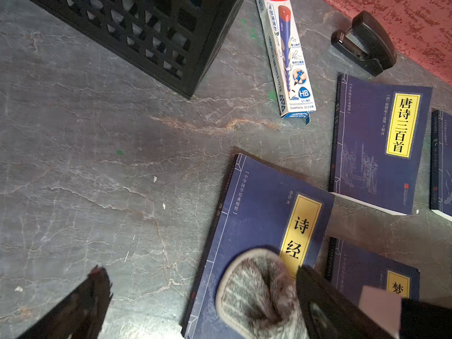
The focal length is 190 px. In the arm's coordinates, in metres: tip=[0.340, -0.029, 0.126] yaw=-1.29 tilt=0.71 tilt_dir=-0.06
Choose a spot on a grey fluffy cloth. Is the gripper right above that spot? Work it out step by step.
Grey fluffy cloth: pixel (257, 302)
Where the gripper would land: (173, 239)
Error right in the picture ≈ 0.086 m
Error up in the picture ≈ -0.060 m
Picture right, in the arm's axes = (cos(yaw), sin(yaw)) = (cos(-1.29), sin(-1.29)) = (0.277, -0.961)
Picture up, in the arm's axes = (-sin(yaw), cos(yaw)) = (0.961, 0.277)
Move = error right × picture right + error up × picture up = 0.086 × (0.277, -0.961) + (-0.060) × (0.961, 0.277) = (-0.034, -0.099) m
Target = tip + move = (0.340, -0.029) + (-0.034, -0.099) = (0.306, -0.128) m
Length of the move = √((-0.034)² + (-0.099)²) = 0.105 m
Lined up (within 0.02 m)? 0.105 ≥ 0.02, so no
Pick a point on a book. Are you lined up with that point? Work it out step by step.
Book: pixel (381, 112)
Where the gripper would land: (173, 239)
Error right in the picture ≈ 0.317 m
Error up in the picture ≈ 0.169 m
Picture right, in the arm's axes = (cos(yaw), sin(yaw)) = (cos(-1.29), sin(-1.29)) = (0.277, -0.961)
Picture up, in the arm's axes = (-sin(yaw), cos(yaw)) = (0.961, 0.277)
Move = error right × picture right + error up × picture up = 0.317 × (0.277, -0.961) + 0.169 × (0.961, 0.277) = (0.250, -0.258) m
Target = tip + move = (0.340, -0.029) + (0.250, -0.258) = (0.590, -0.287) m
Length of the move = √(0.250² + (-0.258)²) = 0.359 m
Lined up (within 0.02 m)? 0.359 ≥ 0.02, so no
